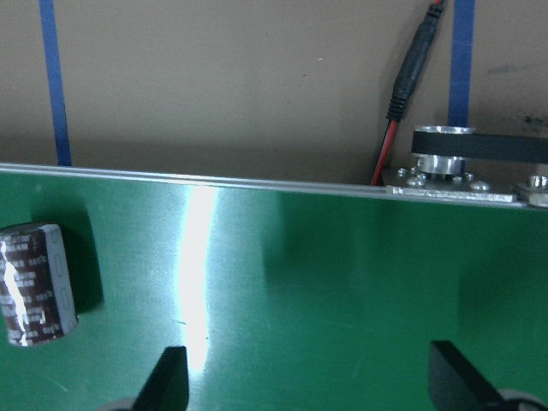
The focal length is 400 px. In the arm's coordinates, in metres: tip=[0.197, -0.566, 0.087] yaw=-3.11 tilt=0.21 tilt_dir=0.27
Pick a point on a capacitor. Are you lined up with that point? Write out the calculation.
Capacitor: at (37, 301)
Spot straight below the gripper: (311, 330)
Offset right in the picture ≈ -0.124 m
Offset up in the picture ≈ 0.014 m
Picture right, in the arm's axes = (cos(yaw), sin(yaw)) = (cos(-3.11), sin(-3.11)) = (-1.000, -0.032)
Picture up, in the arm's axes = (-sin(yaw), cos(yaw)) = (0.032, -1.000)
Move = offset right × picture right + offset up × picture up = -0.124 × (-1.000, -0.032) + 0.014 × (0.032, -1.000) = (0.124, -0.010) m
New position = tip + move = (0.197, -0.566) + (0.124, -0.010) = (0.321, -0.576) m
Length of the move = √(0.124² + (-0.010)²) = 0.124 m
Lined up (within 0.02 m)? 0.124 ≥ 0.02, so no
